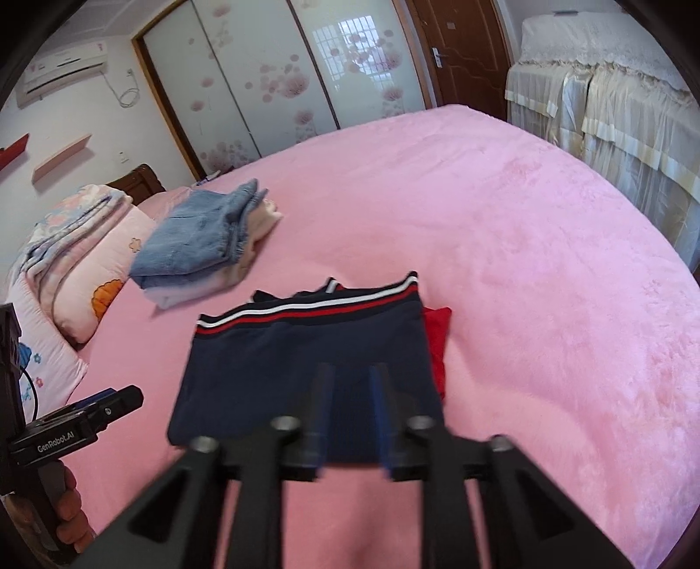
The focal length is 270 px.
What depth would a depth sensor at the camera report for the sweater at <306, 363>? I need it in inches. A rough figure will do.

Approx. 10 in

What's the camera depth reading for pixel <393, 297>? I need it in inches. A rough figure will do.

Approx. 11 in

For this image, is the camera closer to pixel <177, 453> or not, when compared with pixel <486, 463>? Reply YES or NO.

NO

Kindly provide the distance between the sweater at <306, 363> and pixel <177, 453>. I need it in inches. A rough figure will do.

Approx. 8 in

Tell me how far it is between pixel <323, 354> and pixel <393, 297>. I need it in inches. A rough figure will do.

Approx. 4 in

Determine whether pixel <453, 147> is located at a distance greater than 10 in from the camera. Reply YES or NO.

YES

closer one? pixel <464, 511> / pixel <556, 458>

Pixel <464, 511>

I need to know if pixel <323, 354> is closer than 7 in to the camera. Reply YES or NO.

NO

